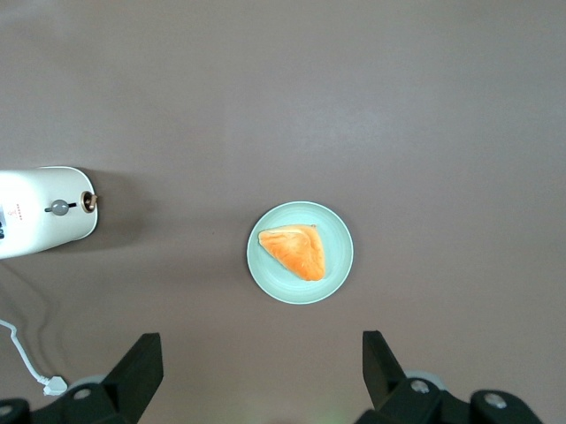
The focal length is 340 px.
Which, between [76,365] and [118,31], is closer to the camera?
[118,31]

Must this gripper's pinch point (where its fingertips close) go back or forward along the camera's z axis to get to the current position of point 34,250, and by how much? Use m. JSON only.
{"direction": "forward", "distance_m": 0.351}

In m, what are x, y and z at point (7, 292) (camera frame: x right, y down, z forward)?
(-0.548, 0.157, 0.663)

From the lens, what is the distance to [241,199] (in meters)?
0.647

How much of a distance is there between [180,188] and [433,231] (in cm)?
49.5

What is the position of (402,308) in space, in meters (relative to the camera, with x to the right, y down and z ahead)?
(0.234, 0.194, 0.686)

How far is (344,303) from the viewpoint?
68.1 cm

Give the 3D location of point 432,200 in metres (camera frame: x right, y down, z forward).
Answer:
(0.281, -0.025, 0.657)

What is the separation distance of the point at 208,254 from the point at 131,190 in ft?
0.620

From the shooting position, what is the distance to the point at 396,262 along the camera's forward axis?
2.205ft

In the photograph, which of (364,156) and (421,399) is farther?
(364,156)

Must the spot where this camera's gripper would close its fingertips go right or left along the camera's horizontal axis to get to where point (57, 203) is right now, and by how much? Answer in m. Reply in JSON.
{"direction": "left", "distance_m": 0.334}

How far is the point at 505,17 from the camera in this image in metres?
0.615

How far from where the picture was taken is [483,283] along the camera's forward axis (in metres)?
0.683

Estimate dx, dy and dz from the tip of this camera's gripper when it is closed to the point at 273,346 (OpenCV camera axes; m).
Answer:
(-0.017, 0.219, 0.536)

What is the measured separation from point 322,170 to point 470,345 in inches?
18.86

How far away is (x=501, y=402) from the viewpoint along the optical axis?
0.087 metres

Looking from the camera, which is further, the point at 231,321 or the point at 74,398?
the point at 231,321

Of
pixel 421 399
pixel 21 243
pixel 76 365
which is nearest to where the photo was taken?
pixel 421 399

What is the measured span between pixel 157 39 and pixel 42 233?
38.1cm

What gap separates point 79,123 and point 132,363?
64.4 cm

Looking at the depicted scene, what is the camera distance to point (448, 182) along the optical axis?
2.143 feet

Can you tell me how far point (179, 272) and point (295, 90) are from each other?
411 millimetres

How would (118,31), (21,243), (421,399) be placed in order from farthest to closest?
1. (118,31)
2. (21,243)
3. (421,399)

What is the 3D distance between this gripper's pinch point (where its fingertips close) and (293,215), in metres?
0.493

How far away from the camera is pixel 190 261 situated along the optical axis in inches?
26.05

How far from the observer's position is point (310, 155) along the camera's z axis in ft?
2.098
